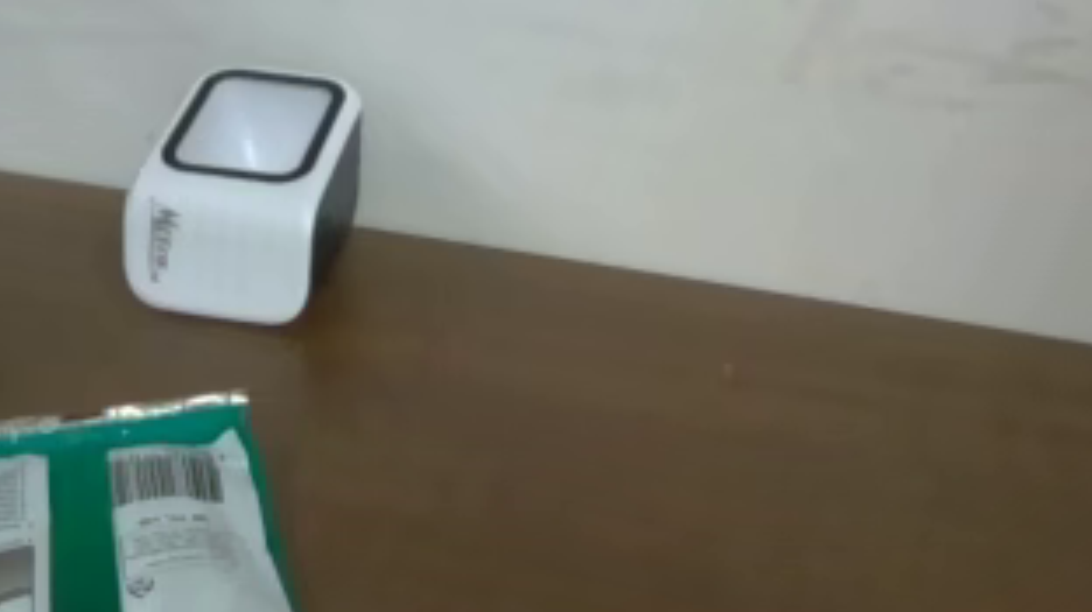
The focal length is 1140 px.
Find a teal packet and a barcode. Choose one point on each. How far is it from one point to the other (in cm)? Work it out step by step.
Teal packet: at (61, 599), depth ≈ 33.9 cm
Barcode: at (155, 477), depth ≈ 39.9 cm
Difference in the image plane ≈ 3.3 cm
Depth difference = 39.9 − 33.9 = 6.0 cm
Total distance = √(difference in the image plane² + depth difference²) = √(3.3² + 6.0²) = 6.8 cm
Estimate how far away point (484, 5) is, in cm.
59.0
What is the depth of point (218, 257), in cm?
52.9
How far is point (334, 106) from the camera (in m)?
0.57
